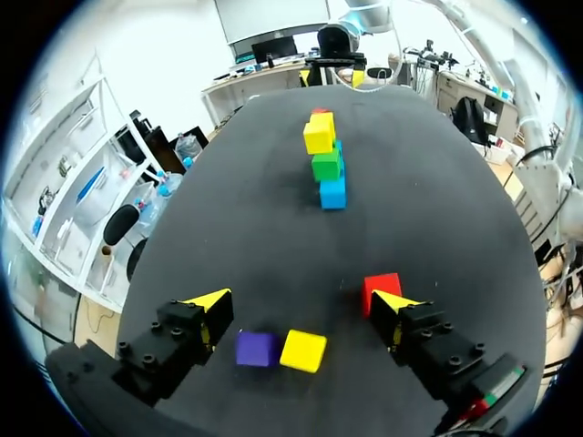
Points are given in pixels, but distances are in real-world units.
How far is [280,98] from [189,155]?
160.4 centimetres

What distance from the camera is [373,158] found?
0.293 metres

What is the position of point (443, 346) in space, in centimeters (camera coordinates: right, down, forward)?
(5.1, 4.4, 4.3)

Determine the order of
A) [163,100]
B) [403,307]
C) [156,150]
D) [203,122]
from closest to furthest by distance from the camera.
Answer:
[403,307], [156,150], [163,100], [203,122]

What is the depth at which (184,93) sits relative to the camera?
1.799 m

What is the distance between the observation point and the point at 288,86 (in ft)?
8.381

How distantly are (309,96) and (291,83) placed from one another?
2.666 m

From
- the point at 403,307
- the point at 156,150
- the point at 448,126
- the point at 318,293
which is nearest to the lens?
the point at 403,307

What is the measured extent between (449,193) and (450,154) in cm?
12.7

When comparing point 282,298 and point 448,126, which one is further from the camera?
point 448,126

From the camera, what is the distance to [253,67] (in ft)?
6.392

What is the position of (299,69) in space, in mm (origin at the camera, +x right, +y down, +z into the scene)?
(-18, -2395, 2298)

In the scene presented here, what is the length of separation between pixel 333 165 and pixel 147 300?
0.327 metres

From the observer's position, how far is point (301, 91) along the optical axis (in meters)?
0.620

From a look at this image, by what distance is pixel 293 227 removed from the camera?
239 mm

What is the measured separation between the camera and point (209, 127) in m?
2.483

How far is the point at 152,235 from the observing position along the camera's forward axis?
286 mm

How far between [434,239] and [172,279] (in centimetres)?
34.7

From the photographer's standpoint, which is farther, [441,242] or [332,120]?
[332,120]

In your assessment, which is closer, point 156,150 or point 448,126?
point 448,126

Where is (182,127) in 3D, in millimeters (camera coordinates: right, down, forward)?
(-1573, -1267, 1980)

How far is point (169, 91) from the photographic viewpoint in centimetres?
156.7

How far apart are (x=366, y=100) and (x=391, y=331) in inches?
23.57
